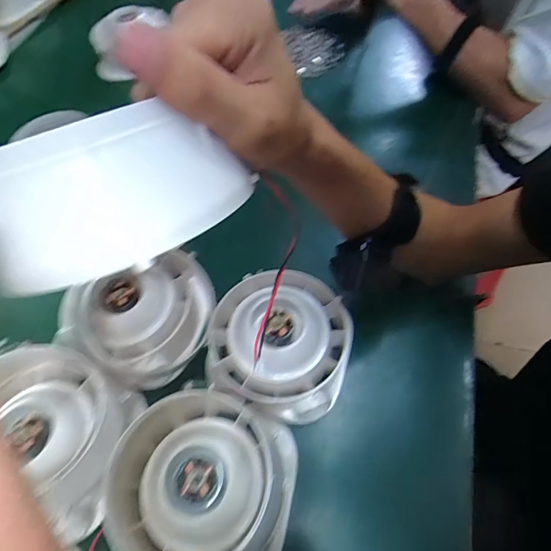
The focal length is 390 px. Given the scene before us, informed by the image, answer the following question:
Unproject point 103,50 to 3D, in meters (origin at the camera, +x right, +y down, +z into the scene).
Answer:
(-0.290, -0.378, 0.653)

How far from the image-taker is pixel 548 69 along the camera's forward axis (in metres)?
0.47

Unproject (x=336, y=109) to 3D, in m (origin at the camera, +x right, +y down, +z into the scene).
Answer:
(0.099, -0.267, 0.627)

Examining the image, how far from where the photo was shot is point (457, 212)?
34.6 cm

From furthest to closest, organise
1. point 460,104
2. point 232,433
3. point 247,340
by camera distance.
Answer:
point 460,104 > point 247,340 > point 232,433

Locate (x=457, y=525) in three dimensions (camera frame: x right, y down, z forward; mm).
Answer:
(164, 225, 351)

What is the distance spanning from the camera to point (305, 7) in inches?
25.19

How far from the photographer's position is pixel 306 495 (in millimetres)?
596

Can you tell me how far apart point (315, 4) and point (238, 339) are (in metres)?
0.58

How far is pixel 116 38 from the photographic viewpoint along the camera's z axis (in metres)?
0.62

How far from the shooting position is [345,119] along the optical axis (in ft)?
2.08

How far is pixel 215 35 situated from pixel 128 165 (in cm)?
5.9

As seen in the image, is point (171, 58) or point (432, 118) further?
point (432, 118)

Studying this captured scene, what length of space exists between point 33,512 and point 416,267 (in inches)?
13.34

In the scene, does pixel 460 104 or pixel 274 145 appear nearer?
pixel 274 145

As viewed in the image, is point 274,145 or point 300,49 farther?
point 300,49

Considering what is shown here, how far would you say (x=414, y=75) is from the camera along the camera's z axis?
609 mm

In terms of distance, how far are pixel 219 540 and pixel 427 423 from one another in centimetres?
22.3

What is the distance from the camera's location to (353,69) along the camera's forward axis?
0.64 metres

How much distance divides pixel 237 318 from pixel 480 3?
24.53 inches

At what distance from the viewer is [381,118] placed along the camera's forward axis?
625mm

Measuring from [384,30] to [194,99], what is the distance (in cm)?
62.7

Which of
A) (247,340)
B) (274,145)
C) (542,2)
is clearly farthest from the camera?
(542,2)
